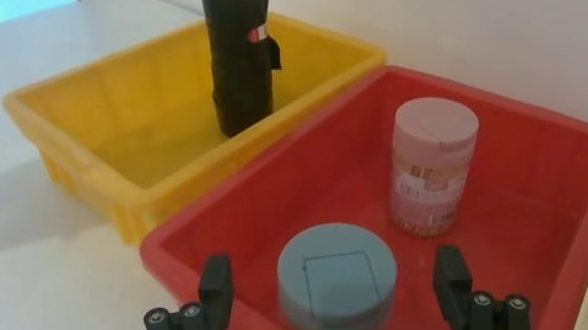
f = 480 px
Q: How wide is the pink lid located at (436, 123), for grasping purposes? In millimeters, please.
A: 47 mm
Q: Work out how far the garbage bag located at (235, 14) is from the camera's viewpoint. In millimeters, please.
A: 340 mm
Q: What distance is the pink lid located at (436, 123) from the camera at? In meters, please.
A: 0.285 m
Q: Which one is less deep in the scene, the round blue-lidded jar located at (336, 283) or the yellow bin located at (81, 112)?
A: the round blue-lidded jar
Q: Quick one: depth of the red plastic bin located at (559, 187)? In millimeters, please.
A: 326 mm
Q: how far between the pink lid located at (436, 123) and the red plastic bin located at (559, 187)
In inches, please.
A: 4.3 in
